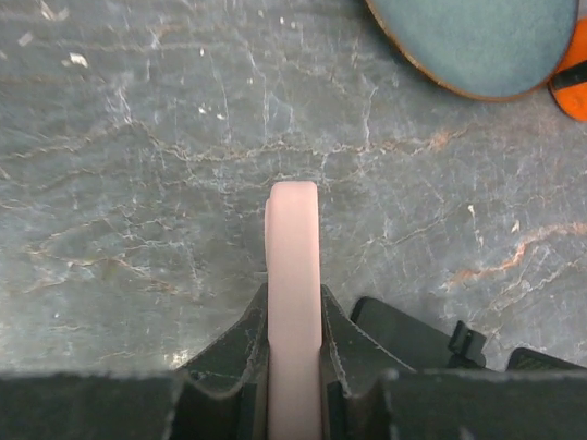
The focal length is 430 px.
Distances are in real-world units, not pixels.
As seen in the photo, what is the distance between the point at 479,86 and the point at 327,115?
4.47 inches

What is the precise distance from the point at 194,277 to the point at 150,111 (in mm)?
91

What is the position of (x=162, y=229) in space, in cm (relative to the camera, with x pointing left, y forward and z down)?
(6.9, 22.6, 0.5)

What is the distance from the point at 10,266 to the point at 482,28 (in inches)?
13.17

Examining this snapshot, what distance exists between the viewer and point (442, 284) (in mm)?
296

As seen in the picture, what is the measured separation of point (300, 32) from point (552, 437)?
0.882ft

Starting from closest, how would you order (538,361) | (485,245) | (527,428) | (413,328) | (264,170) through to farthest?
(527,428) < (538,361) < (264,170) < (413,328) < (485,245)

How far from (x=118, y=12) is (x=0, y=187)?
4.17 inches

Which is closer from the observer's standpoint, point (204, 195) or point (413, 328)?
point (204, 195)

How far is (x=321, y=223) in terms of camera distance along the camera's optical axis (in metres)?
0.262

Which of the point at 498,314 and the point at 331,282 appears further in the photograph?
the point at 498,314

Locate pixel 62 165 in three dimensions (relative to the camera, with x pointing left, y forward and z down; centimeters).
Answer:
(11.3, 21.0, -2.7)

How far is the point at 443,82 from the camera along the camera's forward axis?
27.1 cm

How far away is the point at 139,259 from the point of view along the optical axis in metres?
0.221

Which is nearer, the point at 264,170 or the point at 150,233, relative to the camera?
the point at 150,233

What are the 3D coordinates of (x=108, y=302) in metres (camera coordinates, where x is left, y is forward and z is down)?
(0.093, 0.214, 0.041)

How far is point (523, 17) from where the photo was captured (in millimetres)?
324

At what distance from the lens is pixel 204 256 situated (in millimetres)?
234

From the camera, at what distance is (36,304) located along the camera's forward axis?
7.94 inches

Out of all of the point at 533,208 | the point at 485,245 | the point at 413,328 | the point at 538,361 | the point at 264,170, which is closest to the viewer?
the point at 538,361

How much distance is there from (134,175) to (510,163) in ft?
0.896

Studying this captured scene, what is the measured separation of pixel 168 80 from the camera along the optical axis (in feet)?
0.761

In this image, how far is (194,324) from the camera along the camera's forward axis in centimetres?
22.9
